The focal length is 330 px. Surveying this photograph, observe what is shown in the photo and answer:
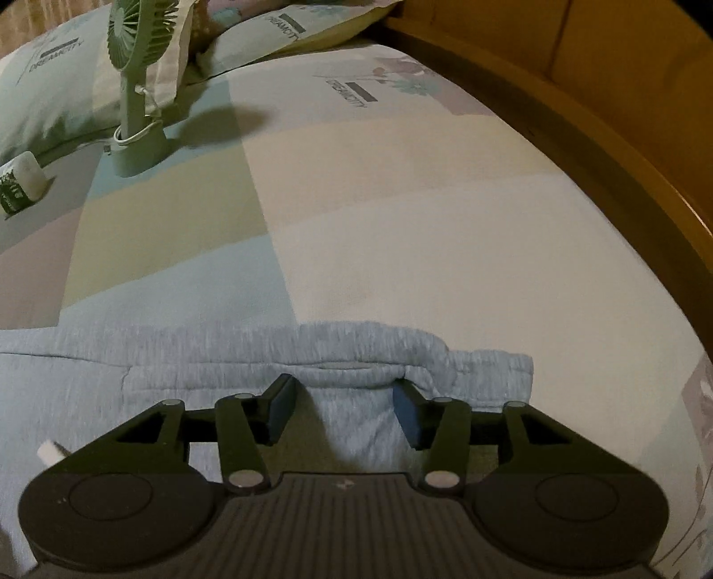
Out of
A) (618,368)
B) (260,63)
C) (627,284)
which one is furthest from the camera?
(260,63)

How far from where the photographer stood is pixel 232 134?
281mm

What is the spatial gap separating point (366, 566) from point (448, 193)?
0.241m

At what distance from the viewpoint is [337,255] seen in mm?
197

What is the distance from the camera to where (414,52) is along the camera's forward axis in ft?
1.454

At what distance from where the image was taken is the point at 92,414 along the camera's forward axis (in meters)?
0.124

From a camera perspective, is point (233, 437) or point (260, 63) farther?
point (260, 63)

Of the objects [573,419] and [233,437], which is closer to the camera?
[233,437]

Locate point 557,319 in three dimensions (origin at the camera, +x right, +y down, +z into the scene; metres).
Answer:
(0.127, 0.008, 0.174)

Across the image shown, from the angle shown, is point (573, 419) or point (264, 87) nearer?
point (573, 419)

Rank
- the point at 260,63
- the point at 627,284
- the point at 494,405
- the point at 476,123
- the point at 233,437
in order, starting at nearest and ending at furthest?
the point at 233,437 → the point at 494,405 → the point at 627,284 → the point at 476,123 → the point at 260,63

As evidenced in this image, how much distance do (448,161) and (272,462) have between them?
0.853 feet

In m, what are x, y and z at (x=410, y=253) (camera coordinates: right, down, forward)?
(0.038, -0.032, 0.199)

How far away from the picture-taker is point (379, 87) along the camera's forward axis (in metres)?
0.347

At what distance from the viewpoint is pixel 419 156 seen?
25.9cm

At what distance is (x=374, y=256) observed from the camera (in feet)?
0.645

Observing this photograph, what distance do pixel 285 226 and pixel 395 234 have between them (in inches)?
2.80

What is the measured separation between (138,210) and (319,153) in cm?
15.9

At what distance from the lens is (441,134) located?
0.283 metres

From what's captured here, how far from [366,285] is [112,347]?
0.153 m

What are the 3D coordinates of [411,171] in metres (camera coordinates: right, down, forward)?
(0.050, -0.107, 0.246)

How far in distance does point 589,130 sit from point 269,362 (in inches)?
14.19

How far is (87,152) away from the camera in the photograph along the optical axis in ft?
0.931
